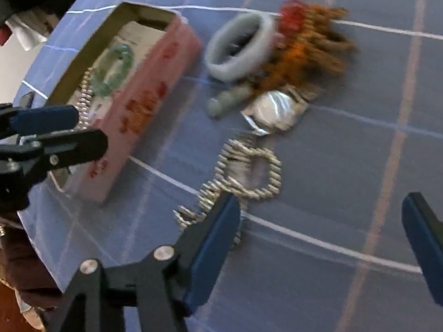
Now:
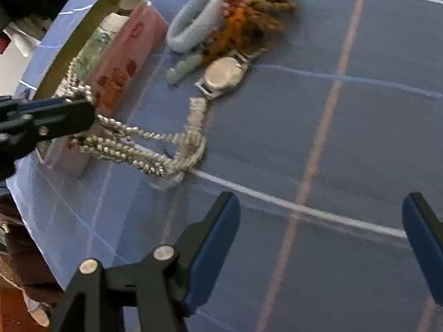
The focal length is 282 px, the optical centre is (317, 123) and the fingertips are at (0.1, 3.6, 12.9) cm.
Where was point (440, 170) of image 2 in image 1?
out of view
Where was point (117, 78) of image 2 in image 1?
[146, 102]
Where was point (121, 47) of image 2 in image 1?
[153, 67]
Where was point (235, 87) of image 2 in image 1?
[290, 127]
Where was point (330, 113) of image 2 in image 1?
[395, 164]
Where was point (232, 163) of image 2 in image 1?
[289, 209]
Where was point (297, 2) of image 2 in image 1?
[352, 39]
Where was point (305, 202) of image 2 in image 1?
[372, 252]
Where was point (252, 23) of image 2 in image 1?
[313, 62]
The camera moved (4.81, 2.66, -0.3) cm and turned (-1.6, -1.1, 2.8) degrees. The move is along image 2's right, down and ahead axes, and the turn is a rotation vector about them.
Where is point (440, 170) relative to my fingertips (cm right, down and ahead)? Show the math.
Match in image 1: out of view, so can't triangulate
Depth ≈ 15.4 cm
Right of the camera ≈ 7.3 cm
Down from the camera ≈ 2.8 cm
From the fingertips = (right, down, depth) − fingertips = (7.3, 2.8, 15.4) − (0.1, 3.6, 12.9) = (7.2, -0.8, 2.5) cm
Would the fingertips close on that exact spot? no
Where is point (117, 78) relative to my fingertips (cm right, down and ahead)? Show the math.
Match in image 1: (146, 102)
Lens distortion: too large to triangulate
Depth ≈ 22.6 cm
Right of the camera ≈ -19.9 cm
Down from the camera ≈ -4.5 cm
From the fingertips = (right, down, depth) − fingertips = (-19.9, -4.5, 22.6) − (0.1, 3.6, 12.9) = (-20.0, -8.1, 9.7) cm
Would the fingertips close on that exact spot? no
